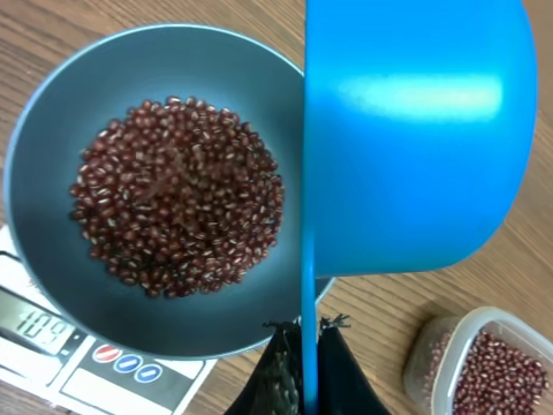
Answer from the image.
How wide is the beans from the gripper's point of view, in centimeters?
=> 11.9 cm
